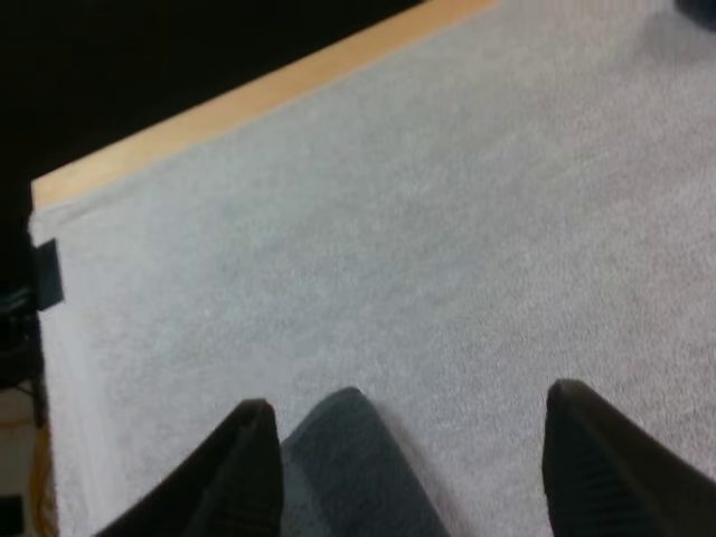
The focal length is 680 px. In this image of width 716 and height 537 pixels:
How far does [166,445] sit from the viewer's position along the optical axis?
0.472 metres

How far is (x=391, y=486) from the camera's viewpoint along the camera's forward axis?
1.348 ft

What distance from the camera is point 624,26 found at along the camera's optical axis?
0.523 meters

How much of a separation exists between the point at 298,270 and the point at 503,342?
16.4 centimetres

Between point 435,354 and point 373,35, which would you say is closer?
point 435,354

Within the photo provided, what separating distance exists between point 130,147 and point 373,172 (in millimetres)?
252

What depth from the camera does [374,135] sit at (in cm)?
54.7

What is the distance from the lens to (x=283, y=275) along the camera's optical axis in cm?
51.1

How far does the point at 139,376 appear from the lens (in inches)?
19.90

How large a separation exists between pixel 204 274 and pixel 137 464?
14.8 cm

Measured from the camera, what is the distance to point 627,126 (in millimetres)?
483

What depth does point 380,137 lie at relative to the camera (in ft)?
1.786

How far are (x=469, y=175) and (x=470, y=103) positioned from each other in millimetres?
67

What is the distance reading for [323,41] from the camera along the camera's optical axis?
65.2 centimetres

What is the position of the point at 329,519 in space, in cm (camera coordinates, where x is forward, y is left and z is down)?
(40.6, 2.5, 14.2)

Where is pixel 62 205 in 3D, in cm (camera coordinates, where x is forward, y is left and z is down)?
(62.2, 28.0, -6.8)

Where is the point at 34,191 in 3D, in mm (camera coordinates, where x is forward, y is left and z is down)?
(663, 325, -86)

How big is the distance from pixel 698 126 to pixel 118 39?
0.543 meters

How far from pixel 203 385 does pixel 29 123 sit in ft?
1.303
